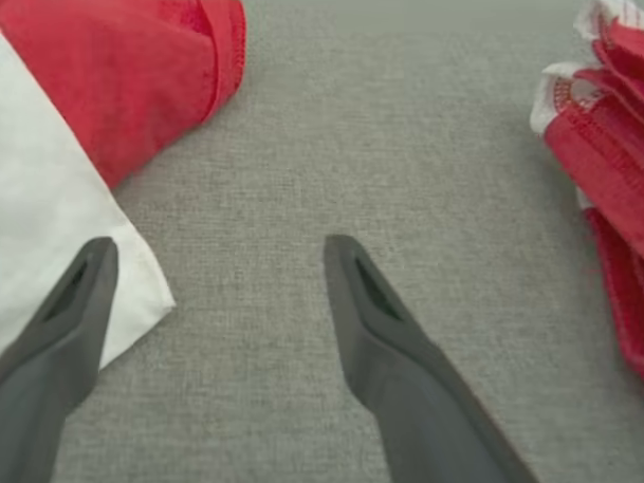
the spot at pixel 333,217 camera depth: 0.18 meters.
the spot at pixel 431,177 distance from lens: 0.21 meters.
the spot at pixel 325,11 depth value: 0.28 meters.
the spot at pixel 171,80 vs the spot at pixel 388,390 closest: The spot at pixel 388,390.
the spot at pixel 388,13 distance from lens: 0.29 meters.
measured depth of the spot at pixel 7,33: 0.13 meters.
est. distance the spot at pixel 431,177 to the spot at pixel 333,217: 0.05 meters.
